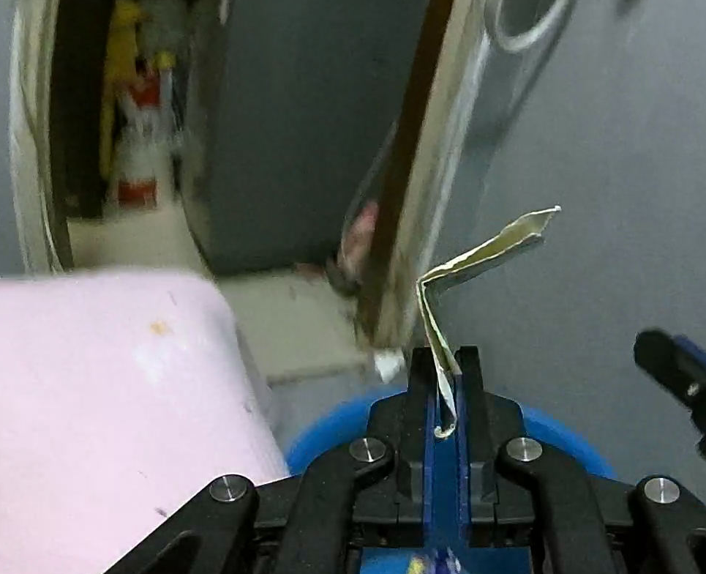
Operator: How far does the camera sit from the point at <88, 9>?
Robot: 0.963 m.
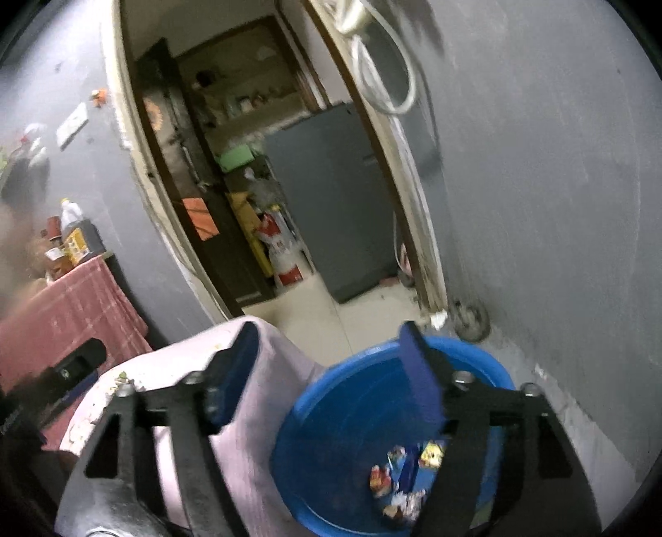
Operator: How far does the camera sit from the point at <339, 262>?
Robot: 1.166 m.
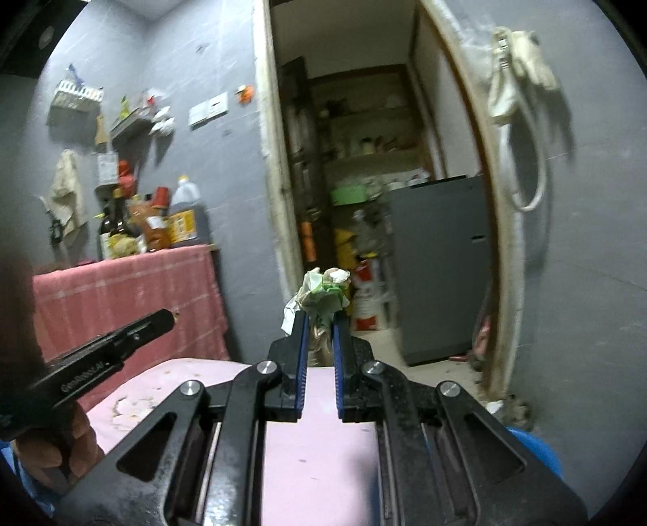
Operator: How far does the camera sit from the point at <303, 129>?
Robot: 1.487 m.
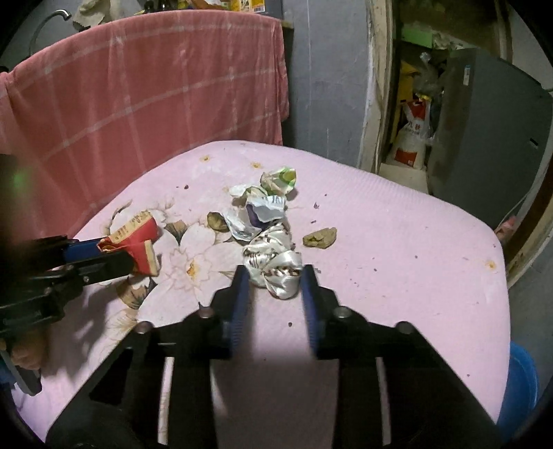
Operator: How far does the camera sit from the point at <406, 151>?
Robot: 1.164 m.
